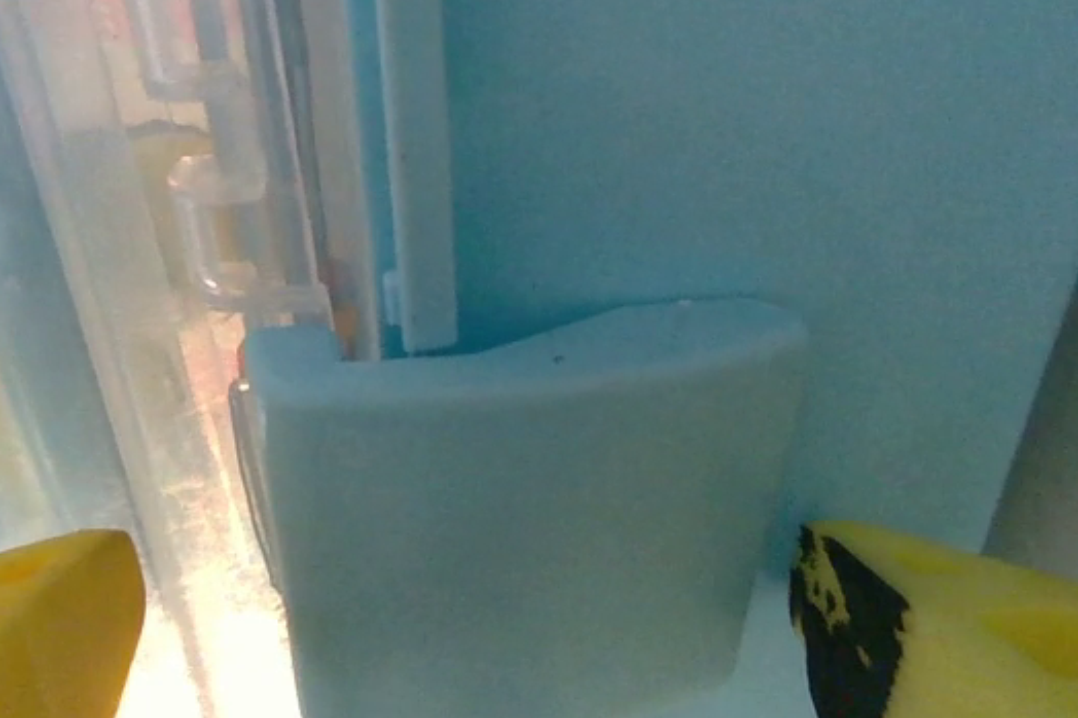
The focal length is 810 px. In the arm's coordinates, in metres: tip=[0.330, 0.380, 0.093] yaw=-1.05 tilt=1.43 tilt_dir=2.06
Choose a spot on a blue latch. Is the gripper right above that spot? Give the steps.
Blue latch: pixel (521, 525)
Going straight down, the gripper lands at: (1059, 492)
Offset right in the picture ≈ 0.011 m (measured in the arm's xy plane; from this camera angle, the point appears left of the landing spot)
Offset up in the picture ≈ 0.015 m (measured in the arm's xy plane; from this camera angle, the point appears below the landing spot)
Picture right, in the arm's axes = (cos(yaw), sin(yaw)) = (cos(-1.05), sin(-1.05)) = (0.498, -0.867)
Picture up, in the arm's axes = (-sin(yaw), cos(yaw)) = (0.867, 0.498)
Move = offset right · picture right + offset up · picture up = 0.011 · (0.498, -0.867) + 0.015 · (0.867, 0.498) = (0.018, -0.002) m
Goal = tip + move = (0.330, 0.380) + (0.018, -0.002) = (0.348, 0.378) m
Distance to move = √(0.018² + (-0.002)²) = 0.018 m
Lined up (within 0.02 m)? 0.018 < 0.02, so yes
